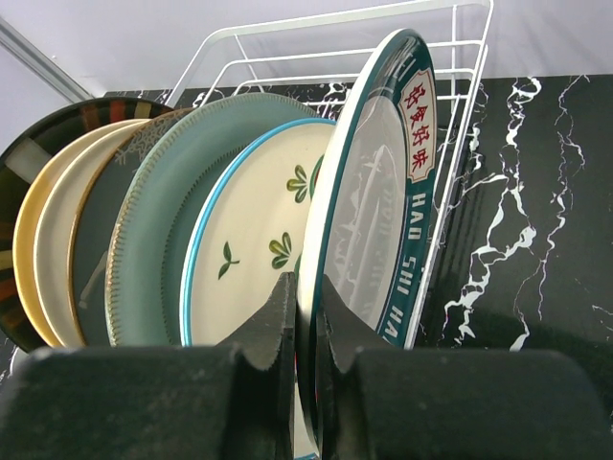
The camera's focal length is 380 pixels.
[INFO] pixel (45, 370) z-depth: 3.3 centimetres
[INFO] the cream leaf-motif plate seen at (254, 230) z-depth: 20.2 centimetres
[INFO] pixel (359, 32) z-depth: 40.0 centimetres
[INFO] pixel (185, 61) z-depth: 56.3 centimetres
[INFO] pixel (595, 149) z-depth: 32.5 centimetres
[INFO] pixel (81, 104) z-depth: 26.0 centimetres
